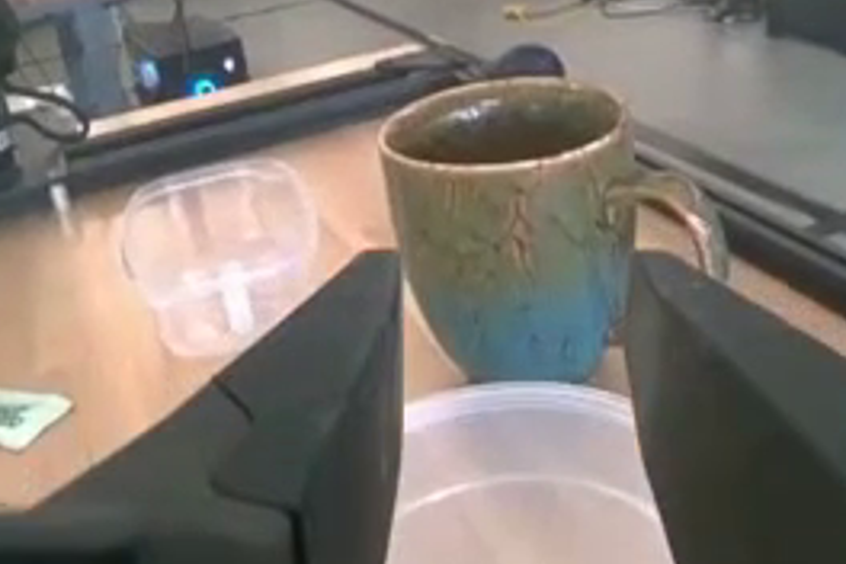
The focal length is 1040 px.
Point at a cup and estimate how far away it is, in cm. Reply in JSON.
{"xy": [517, 184], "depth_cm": 37.5}
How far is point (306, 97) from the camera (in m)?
0.869
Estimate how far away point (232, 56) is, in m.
3.038
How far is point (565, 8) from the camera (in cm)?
457.7
